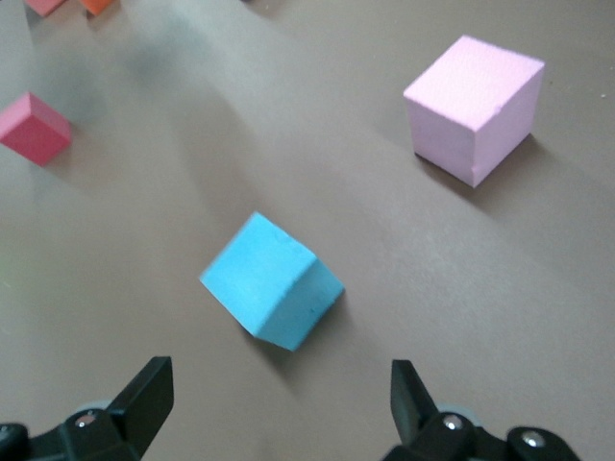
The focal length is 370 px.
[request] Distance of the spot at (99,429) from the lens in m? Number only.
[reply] 0.101
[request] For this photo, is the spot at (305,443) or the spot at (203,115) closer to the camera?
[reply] spot at (305,443)
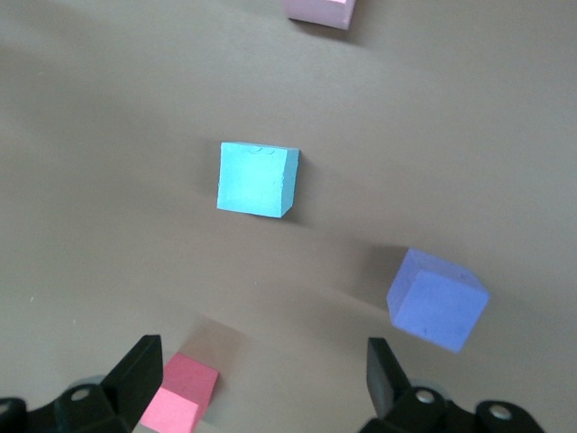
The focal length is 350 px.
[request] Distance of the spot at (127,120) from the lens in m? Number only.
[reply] 0.386
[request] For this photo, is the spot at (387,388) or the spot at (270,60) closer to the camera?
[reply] spot at (387,388)
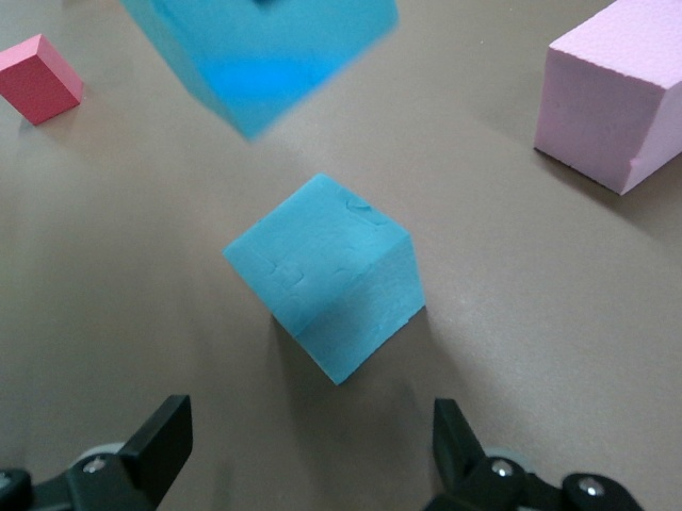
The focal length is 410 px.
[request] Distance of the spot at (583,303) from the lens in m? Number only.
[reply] 0.188
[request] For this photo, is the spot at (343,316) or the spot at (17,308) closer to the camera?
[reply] spot at (343,316)
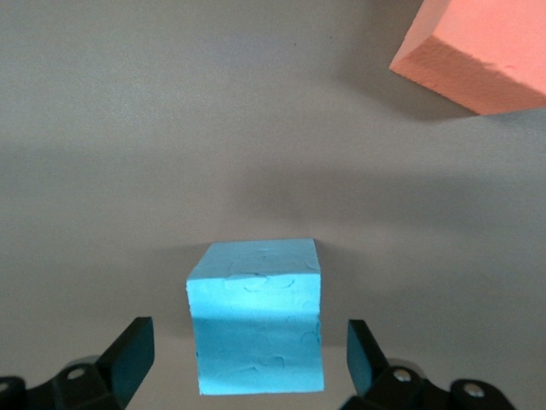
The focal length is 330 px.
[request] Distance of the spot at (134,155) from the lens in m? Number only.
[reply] 0.200
